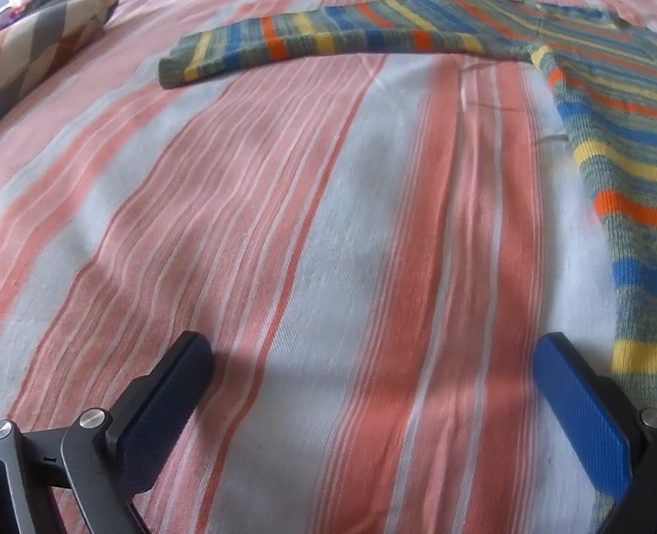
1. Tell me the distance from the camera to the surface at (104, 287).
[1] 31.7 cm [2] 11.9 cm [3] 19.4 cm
[2]
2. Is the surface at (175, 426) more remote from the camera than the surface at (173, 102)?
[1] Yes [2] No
[2]
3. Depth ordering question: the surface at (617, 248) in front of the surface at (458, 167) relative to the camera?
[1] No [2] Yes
[2]
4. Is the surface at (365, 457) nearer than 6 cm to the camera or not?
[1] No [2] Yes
[1]
